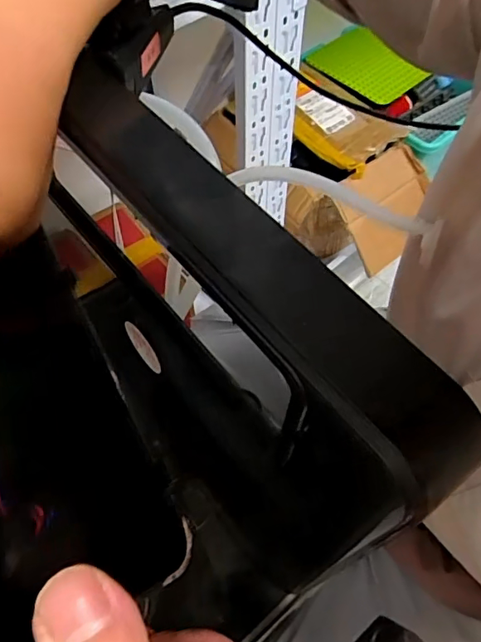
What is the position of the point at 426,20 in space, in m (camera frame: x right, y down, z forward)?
(0.105, -0.170, 0.284)

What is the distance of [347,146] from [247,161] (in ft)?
1.285

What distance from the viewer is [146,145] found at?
18.2 centimetres

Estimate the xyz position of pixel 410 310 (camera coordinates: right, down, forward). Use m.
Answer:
(0.115, -0.007, 0.339)

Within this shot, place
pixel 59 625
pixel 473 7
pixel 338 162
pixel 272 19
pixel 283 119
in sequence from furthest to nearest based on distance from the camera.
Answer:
1. pixel 338 162
2. pixel 283 119
3. pixel 272 19
4. pixel 473 7
5. pixel 59 625

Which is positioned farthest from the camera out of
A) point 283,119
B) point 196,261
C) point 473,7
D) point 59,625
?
point 283,119

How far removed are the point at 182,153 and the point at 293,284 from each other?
0.218 ft

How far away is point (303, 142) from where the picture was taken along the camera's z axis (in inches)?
40.74

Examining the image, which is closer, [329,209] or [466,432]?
[466,432]

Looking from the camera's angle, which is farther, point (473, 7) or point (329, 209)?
point (329, 209)

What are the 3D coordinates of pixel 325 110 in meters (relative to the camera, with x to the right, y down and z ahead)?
(0.185, -0.458, 1.094)

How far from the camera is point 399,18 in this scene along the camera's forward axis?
29.0 cm

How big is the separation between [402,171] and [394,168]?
2.3 centimetres

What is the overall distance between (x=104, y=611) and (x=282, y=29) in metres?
0.656

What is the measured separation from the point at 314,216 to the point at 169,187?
97.0 centimetres

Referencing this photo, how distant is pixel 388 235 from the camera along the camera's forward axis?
1.084 meters

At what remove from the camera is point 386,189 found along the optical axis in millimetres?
1079

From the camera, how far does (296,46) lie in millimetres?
658

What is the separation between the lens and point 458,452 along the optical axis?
0.137m

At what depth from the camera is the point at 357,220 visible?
3.472ft

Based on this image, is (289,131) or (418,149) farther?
(418,149)

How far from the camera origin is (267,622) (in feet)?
1.162
